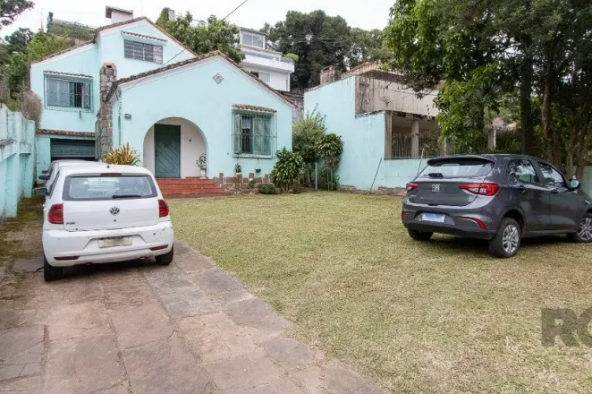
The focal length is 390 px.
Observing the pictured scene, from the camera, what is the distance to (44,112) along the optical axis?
20090 millimetres

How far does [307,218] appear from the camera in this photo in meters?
9.39

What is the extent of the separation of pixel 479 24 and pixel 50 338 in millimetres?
10083

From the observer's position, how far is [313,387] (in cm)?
274

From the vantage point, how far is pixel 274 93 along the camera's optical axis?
17034 millimetres

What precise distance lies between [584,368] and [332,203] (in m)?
9.95

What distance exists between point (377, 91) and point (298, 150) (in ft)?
15.7

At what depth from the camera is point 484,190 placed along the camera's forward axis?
5396 millimetres

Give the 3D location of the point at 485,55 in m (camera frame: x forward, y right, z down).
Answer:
(11.06, 5.66, -4.22)

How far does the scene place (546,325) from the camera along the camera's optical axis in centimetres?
342

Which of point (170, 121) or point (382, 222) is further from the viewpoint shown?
point (170, 121)

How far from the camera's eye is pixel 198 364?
3.11 m

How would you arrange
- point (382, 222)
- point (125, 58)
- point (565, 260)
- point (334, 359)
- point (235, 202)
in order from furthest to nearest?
point (125, 58)
point (235, 202)
point (382, 222)
point (565, 260)
point (334, 359)

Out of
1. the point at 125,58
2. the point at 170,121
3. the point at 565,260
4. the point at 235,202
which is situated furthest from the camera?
the point at 125,58

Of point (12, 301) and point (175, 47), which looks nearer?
point (12, 301)

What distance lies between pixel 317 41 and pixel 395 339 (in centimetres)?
4220

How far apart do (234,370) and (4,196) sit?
933cm

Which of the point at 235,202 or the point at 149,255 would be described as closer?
the point at 149,255

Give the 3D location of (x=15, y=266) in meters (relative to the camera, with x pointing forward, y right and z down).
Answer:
(5.90, -4.01, 0.97)

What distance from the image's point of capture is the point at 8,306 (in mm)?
4364

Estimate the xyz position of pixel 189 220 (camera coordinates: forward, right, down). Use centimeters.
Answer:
(950, -253, 54)

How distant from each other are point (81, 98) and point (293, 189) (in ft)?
42.3

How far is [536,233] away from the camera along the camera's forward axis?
5931mm
